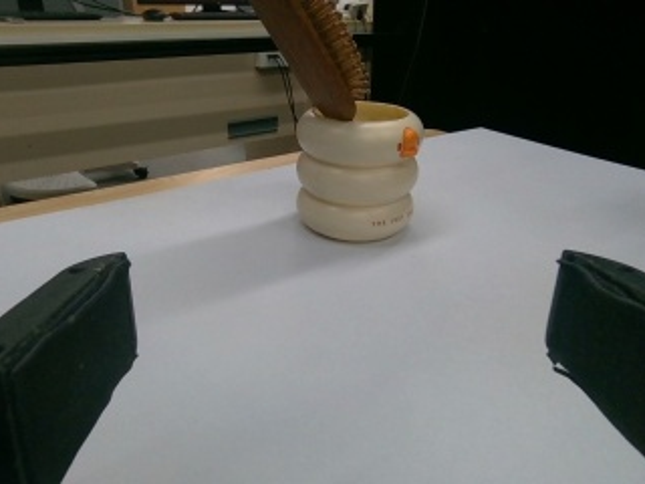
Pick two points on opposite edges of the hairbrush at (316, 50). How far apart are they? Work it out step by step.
True size ≈ 4.7 cm
Endpoints: (291, 66), (348, 31)
Size in the image = √((348 - 291)² + (66 - 31)²) = 67 px
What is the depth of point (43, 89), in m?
1.244
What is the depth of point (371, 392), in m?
0.227
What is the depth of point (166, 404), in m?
0.218
